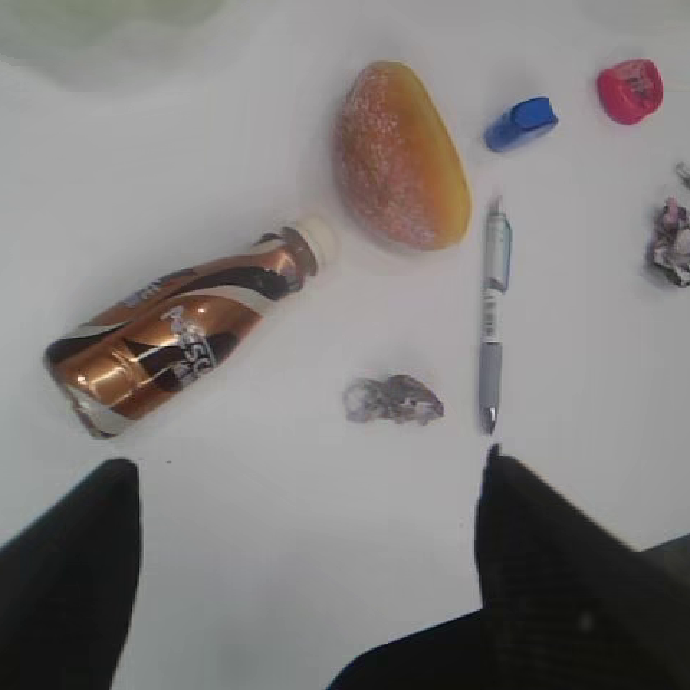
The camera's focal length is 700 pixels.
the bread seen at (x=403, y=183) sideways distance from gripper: 0.05m right
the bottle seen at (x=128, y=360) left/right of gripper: Left
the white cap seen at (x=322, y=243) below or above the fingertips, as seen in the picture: Above
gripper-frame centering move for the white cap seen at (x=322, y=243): 0.01m right, 0.03m down
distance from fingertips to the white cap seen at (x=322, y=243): 0.28m
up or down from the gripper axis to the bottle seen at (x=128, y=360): Down
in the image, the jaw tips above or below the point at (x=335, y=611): Above
